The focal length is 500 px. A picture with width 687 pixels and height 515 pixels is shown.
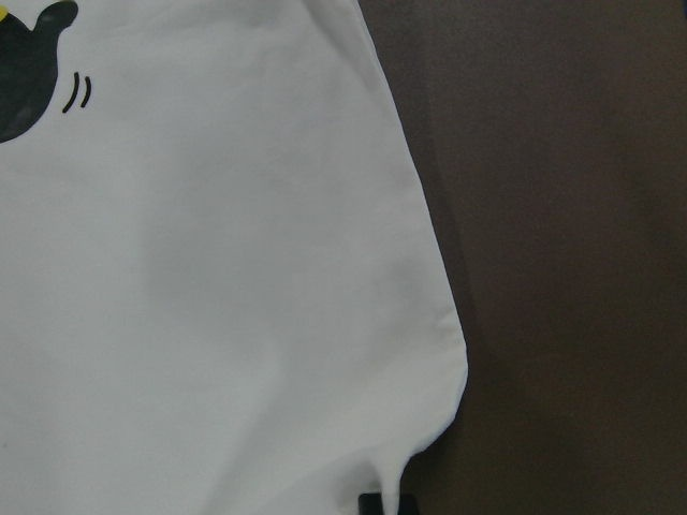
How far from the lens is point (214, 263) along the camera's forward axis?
0.229 metres

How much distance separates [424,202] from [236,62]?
0.373ft

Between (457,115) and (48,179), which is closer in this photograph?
(457,115)

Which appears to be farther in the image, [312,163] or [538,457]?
[312,163]

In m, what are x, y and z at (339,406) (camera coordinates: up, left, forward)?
(-0.062, 0.002, 0.206)

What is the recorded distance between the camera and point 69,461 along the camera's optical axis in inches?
8.81

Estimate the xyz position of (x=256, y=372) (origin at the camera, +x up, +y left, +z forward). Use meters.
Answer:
(-0.051, 0.039, 0.218)

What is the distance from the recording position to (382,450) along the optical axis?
18.8 centimetres

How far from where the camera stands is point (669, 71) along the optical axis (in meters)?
0.207

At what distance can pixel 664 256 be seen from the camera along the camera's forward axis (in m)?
0.199

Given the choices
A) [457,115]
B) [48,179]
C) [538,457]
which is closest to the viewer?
[538,457]

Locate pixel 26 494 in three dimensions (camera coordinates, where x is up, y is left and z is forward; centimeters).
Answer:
(-10.8, 14.4, 22.3)

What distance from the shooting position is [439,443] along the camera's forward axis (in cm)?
20.5

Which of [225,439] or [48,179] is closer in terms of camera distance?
[225,439]

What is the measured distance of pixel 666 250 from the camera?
19.9 centimetres

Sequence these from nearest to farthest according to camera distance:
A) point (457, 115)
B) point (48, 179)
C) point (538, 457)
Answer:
1. point (538, 457)
2. point (457, 115)
3. point (48, 179)

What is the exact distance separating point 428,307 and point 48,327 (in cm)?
18.0

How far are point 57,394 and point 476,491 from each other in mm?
191

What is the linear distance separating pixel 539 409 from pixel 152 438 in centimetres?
16.7

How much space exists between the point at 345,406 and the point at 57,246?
6.30 inches

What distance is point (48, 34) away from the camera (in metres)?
0.257

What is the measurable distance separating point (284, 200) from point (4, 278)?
14.7cm

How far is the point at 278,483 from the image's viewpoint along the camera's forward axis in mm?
203
